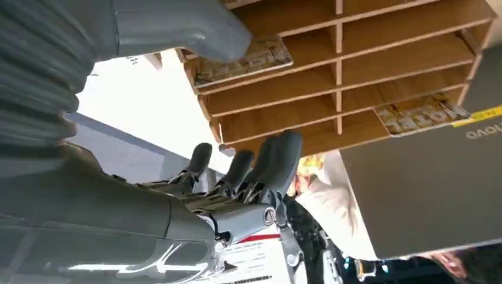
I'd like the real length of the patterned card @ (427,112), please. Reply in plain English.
The object referred to as the patterned card @ (427,112) is roughly 5.3 centimetres long.
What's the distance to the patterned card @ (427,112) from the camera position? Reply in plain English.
The patterned card @ (427,112) is at a depth of 18.7 centimetres.
